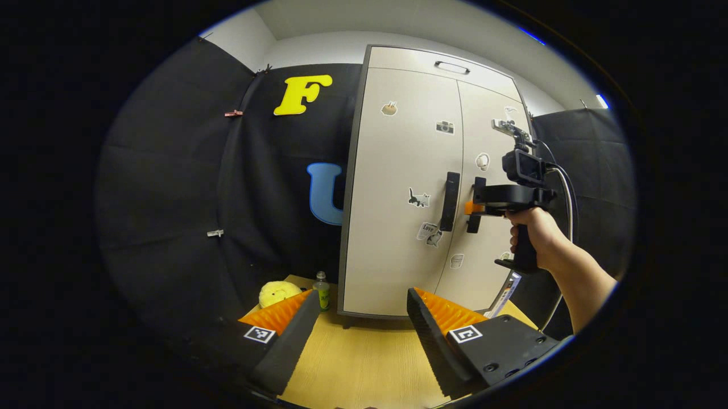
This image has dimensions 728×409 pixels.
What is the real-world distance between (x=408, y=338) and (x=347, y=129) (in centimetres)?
97.6

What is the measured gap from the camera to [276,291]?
54.9 centimetres

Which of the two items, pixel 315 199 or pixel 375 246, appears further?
pixel 315 199

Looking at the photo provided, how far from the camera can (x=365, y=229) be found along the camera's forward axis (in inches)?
16.49

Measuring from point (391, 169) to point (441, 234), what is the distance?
8.38 inches

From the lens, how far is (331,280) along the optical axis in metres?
0.86

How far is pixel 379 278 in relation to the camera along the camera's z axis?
438 millimetres

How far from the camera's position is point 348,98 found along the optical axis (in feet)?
2.33

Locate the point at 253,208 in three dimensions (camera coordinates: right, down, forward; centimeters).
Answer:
(-54.7, 0.5, 79.5)

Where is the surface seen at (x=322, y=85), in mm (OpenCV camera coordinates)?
(-205, -694, 702)

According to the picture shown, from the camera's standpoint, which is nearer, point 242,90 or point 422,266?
point 422,266

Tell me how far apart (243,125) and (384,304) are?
42.64 inches

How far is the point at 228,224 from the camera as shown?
0.76 meters

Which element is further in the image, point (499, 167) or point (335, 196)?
point (335, 196)

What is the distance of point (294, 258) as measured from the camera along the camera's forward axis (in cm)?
85.2

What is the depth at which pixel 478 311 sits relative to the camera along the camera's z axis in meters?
0.42

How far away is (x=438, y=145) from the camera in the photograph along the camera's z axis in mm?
374

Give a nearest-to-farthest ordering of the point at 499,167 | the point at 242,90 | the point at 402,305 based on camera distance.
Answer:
the point at 499,167 < the point at 402,305 < the point at 242,90

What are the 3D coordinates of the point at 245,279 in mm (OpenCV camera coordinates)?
(-702, 495, 845)

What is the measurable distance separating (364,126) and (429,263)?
1.343 feet

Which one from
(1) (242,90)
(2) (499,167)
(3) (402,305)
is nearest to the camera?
(2) (499,167)

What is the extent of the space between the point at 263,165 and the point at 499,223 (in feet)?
3.15

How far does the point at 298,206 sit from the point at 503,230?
2.622 feet
